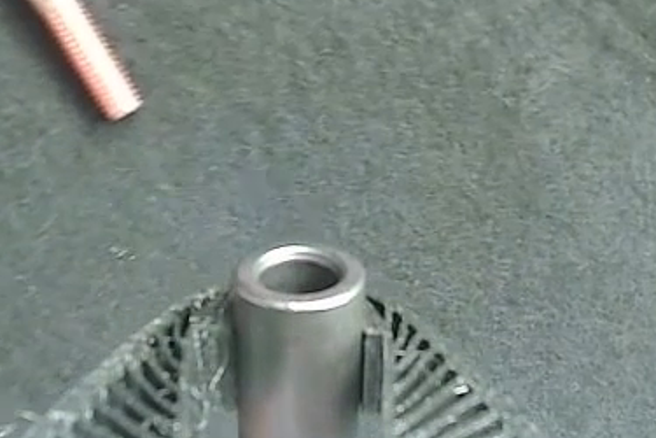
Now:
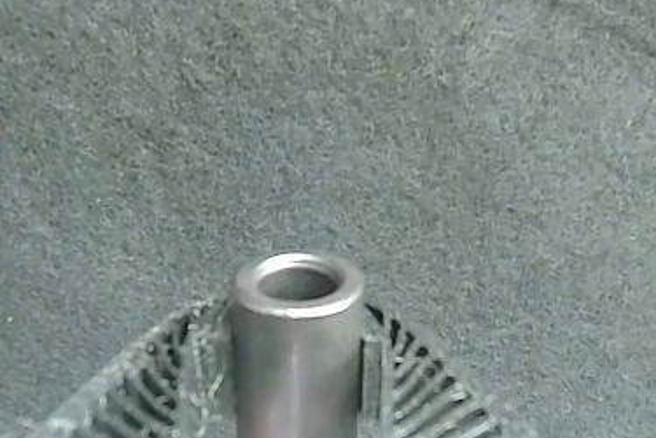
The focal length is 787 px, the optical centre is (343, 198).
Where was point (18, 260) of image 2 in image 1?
[145, 209]
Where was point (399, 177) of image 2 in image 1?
[460, 179]
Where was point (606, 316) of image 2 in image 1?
[617, 315]
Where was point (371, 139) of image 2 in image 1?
[442, 144]
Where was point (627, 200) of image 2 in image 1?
[647, 221]
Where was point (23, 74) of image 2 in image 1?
[166, 58]
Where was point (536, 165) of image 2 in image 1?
[575, 182]
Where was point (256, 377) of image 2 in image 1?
moved
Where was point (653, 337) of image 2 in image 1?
[654, 338]
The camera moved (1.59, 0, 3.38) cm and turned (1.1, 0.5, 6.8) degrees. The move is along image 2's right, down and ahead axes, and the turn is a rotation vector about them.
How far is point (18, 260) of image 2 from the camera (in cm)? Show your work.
In image 1: (145, 209)
Lens distortion: small
Without the rotation = (145, 209) rotated by (-1.1, -0.5, -6.8) degrees = (141, 248)
Disparity in x = 141 − 18 = 123 px
Pixels from centre = 141 − 343 = -202 px
Depth = (focal length × move right − pixels from centre × move ahead) ÷ disparity = (787 × 1.59 − (-202) × 3.38) ÷ 123 = (1251.33 − (-682.76)) ÷ 123 = 1934.09 ÷ 123 = 15.7 cm
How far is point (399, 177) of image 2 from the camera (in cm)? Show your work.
In image 1: (460, 179)
Lens distortion: small
Without the rotation = (460, 179) rotated by (-1.1, -0.5, -6.8) degrees = (451, 181)
Disparity in x = 451 − 399 = 52 px
Pixels from centre = 451 − 343 = 108 px
Depth = (focal length × move right − pixels from centre × move ahead) ÷ disparity = (787 × 1.59 − 108 × 3.38) ÷ 52 = (1251.33 − 365.04) ÷ 52 = 886.29 ÷ 52 = 17.0 cm
